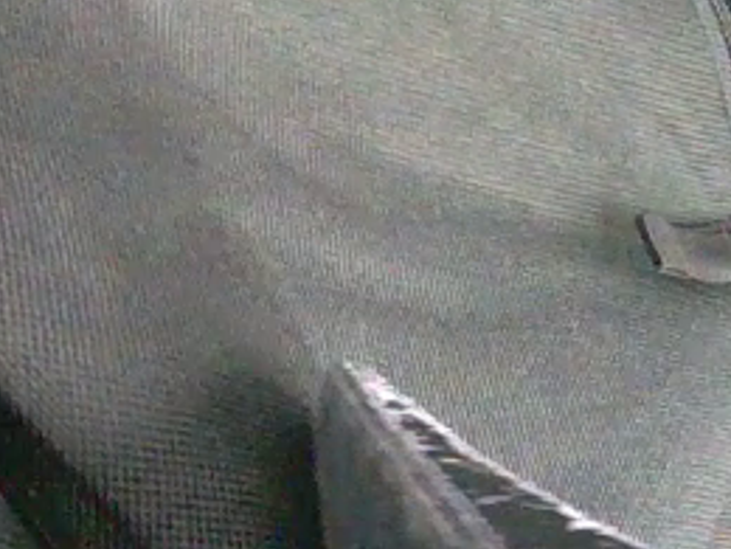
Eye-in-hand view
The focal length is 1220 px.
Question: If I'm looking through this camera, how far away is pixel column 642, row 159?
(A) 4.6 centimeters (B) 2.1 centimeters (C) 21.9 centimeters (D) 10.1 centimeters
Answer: C

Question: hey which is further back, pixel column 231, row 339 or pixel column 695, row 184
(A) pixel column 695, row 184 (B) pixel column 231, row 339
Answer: A

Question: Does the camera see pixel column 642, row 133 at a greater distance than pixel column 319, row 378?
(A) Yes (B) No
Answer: A

